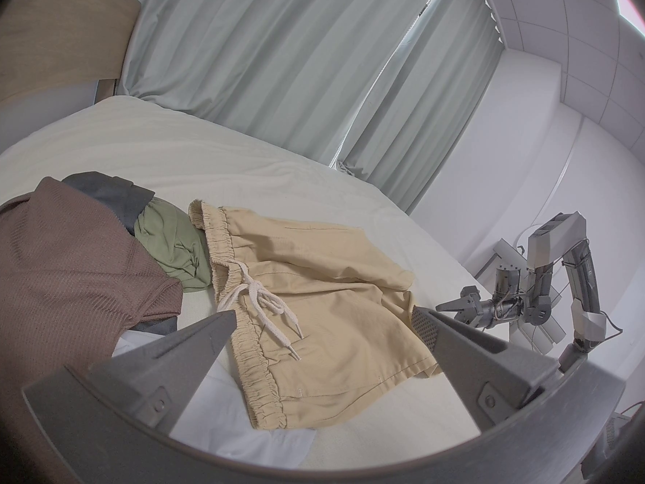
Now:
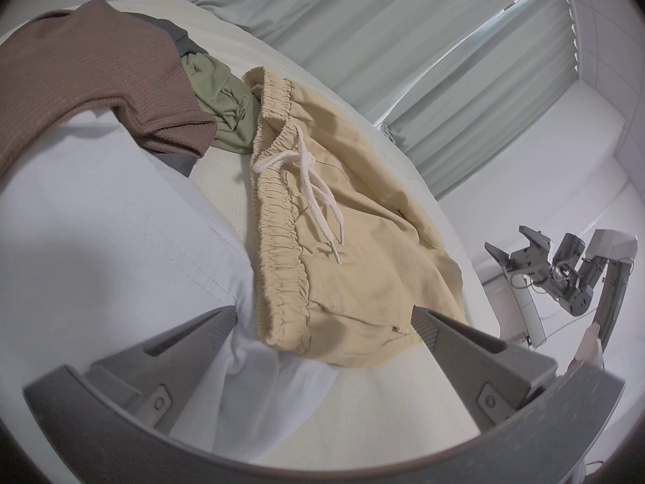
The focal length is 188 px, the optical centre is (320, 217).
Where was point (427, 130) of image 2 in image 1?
[380, 154]
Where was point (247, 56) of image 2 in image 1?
[193, 158]
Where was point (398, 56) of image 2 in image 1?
[333, 97]
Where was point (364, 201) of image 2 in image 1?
[317, 288]
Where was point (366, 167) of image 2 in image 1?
[309, 264]
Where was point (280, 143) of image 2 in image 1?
[231, 282]
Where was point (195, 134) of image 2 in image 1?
[169, 300]
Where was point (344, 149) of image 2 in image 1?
[285, 257]
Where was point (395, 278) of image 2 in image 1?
[360, 341]
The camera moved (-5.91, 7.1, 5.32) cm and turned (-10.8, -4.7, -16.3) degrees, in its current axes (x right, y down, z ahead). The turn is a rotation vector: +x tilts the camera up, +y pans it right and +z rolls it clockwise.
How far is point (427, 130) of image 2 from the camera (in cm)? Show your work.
Same point in image 1: (380, 154)
Lens distortion: too large to triangulate
Depth ~ 130.7 cm
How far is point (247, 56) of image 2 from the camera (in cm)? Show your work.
Same point in image 1: (193, 158)
Lens distortion: too large to triangulate
Depth ~ 35.9 cm
